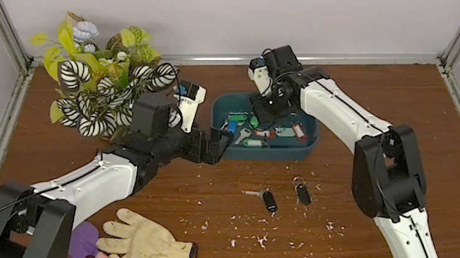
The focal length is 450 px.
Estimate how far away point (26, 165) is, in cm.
105.8
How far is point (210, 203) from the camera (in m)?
0.973
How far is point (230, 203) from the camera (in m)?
0.973
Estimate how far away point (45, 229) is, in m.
0.481
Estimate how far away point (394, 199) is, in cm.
67.0
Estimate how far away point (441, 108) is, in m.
1.135
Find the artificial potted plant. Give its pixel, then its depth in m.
(105, 86), 0.874 m
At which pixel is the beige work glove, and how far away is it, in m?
(134, 243), 0.900 m
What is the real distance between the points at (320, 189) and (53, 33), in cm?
66.6
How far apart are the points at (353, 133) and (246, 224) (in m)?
0.350
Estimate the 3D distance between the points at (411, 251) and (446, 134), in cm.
53.6
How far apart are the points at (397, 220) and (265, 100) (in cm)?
40.9
